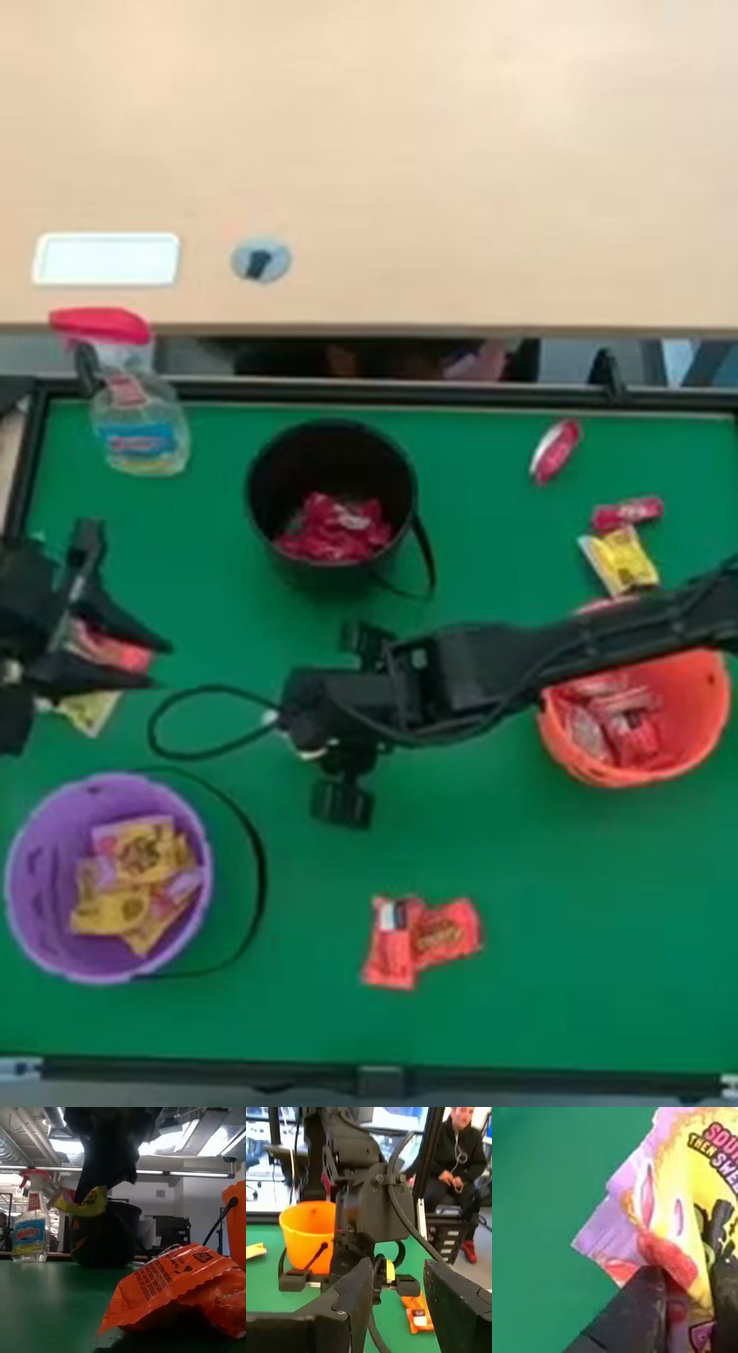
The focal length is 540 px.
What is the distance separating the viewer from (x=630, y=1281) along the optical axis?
0.318ft

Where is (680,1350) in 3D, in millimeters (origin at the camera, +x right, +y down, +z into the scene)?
(12, 22, 101)

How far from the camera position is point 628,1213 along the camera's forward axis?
0.102 metres

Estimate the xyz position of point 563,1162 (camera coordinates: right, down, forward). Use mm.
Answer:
(-20, -27, 211)

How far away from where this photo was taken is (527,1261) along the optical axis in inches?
8.16

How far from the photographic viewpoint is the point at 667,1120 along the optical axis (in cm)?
11.2

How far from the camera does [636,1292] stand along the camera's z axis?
91 millimetres

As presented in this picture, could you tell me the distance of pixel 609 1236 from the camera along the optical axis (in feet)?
0.374

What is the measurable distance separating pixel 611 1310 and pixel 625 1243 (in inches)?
1.06

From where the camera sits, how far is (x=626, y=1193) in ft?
0.337

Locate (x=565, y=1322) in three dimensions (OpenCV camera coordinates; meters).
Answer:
(-0.018, 0.034, 0.204)

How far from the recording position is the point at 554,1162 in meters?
0.212

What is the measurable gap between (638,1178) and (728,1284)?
0.026 metres

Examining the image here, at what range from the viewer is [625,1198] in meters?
0.103
